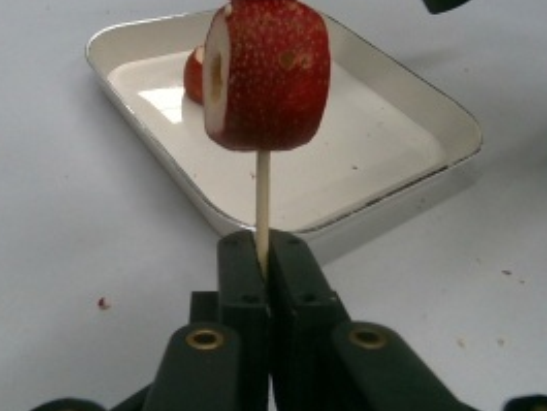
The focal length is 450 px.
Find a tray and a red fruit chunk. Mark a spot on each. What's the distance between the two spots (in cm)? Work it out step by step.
Tray: pixel (397, 133), depth ≈ 22.4 cm
Red fruit chunk: pixel (267, 44), depth ≈ 7.8 cm
Difference in the image plane ≈ 8.6 cm
Depth difference = 22.4 - 7.8 = 14.6 cm
Total distance = √(difference in the image plane² + depth difference²) = √(8.6² + 14.6²) = 16.9 cm
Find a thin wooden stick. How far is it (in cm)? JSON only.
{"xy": [263, 255], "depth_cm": 9.5}
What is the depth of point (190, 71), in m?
0.204
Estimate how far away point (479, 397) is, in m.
0.141
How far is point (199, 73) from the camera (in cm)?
20.2
